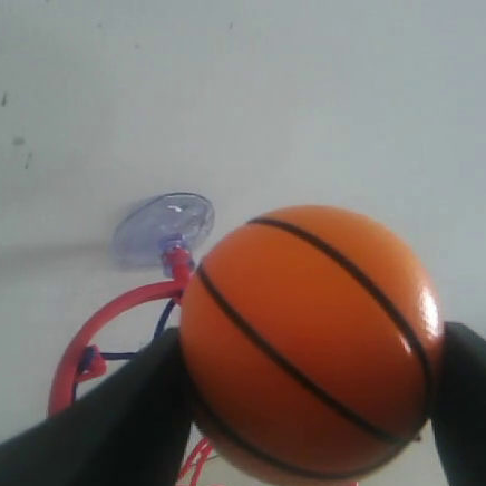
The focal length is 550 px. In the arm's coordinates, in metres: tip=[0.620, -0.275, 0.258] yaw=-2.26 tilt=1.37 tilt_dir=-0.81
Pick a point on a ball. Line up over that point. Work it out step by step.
Ball: pixel (312, 344)
Going straight down, the gripper lands at: (319, 389)
Error right in the picture ≈ -0.013 m
Error up in the picture ≈ -0.009 m, ignoring height (the point only appears above the landing spot because of the viewpoint)
Picture right, in the arm's axes = (cos(yaw), sin(yaw)) = (cos(-2.26), sin(-2.26)) = (-0.636, -0.772)
Picture up, in the arm's axes = (-sin(yaw), cos(yaw)) = (0.772, -0.636)
Move = error right × picture right + error up × picture up = -0.013 × (-0.636, -0.772) + (-0.009) × (0.772, -0.636) = (0.001, 0.016) m
New position = tip + move = (0.620, -0.275) + (0.001, 0.016) = (0.621, -0.259) m
Length of the move = √(0.001² + 0.016²) = 0.016 m
Lined up to begin with (within 0.02 m)? 0.016 < 0.02, so yes
